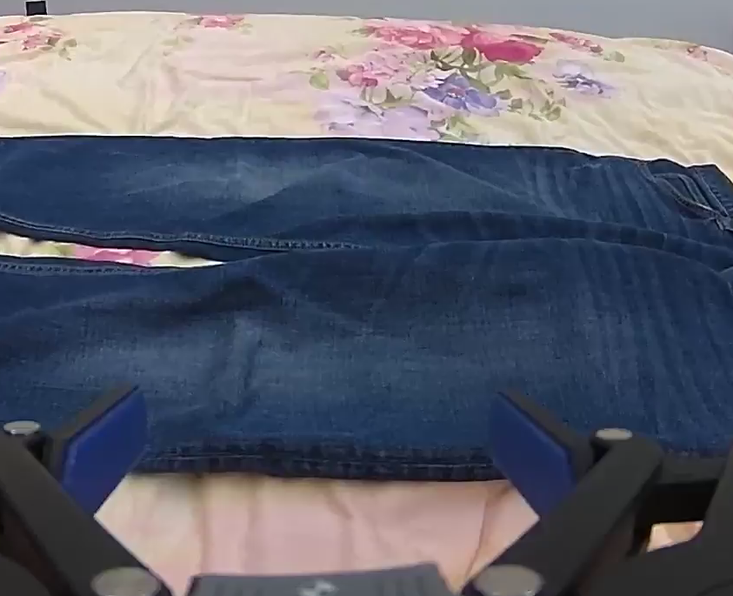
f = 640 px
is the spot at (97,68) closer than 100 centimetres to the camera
Yes.

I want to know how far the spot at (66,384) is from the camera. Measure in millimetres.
405 millimetres.

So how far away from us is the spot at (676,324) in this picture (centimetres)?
46.0 centimetres.

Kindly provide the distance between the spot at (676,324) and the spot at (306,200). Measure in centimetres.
33.7 centimetres.

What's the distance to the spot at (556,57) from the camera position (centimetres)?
87.8 centimetres.

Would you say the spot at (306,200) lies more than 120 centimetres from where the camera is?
No.

